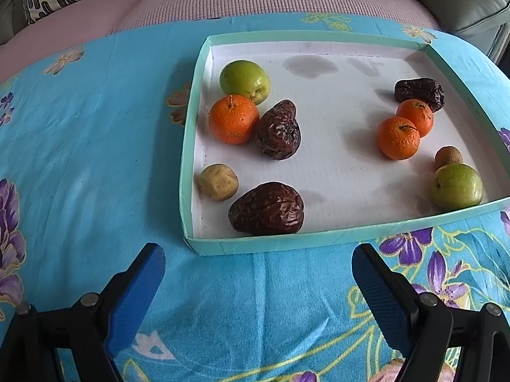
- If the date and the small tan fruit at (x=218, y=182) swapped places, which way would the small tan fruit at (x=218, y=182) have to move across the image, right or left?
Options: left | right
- right
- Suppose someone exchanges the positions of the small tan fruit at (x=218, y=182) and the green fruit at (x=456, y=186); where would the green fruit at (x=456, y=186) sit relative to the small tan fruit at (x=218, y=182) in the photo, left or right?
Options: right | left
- left
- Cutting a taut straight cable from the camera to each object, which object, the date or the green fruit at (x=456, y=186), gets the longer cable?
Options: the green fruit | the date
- the date
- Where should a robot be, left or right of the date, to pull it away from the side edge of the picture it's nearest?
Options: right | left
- left
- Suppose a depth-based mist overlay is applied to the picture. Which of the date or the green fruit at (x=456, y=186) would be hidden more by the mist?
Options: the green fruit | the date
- the date
